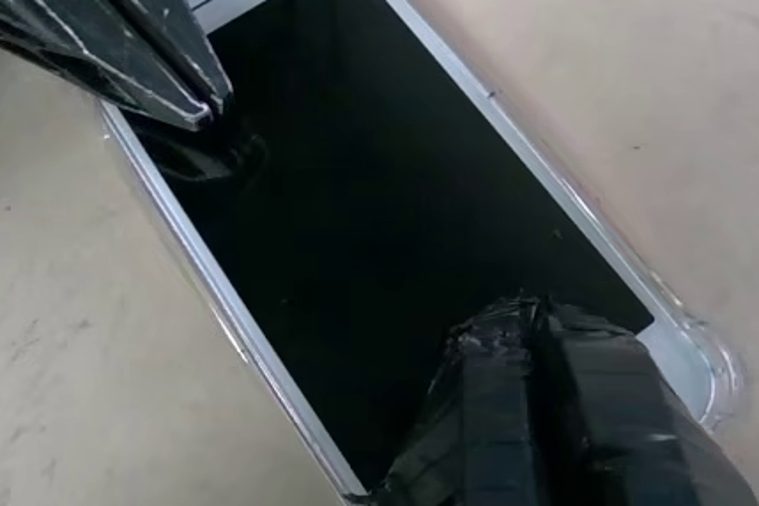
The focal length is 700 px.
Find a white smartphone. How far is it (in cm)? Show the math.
Pixel: (360, 121)
Endpoints: (253, 366), (519, 130)
Size in pixels = √((519 − 253)² + (366 − 130)²) = 356 px
Physical size ≈ 6.0 cm
Depth = focal length × physical size ÷ size in pixels = 700 × 6.0 ÷ 356 = 11.8 cm
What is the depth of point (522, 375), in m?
0.071
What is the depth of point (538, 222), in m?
0.117
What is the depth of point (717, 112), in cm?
12.1
